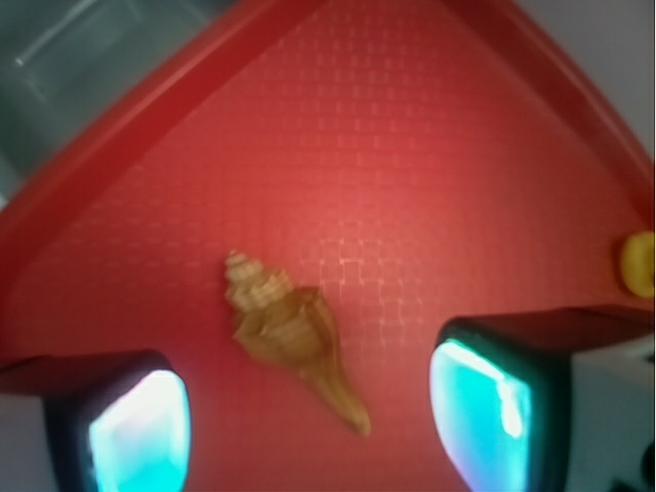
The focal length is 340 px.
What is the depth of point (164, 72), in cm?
13.0
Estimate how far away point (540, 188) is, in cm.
15.6
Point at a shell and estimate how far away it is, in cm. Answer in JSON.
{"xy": [285, 327], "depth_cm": 10.7}
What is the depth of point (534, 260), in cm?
15.2
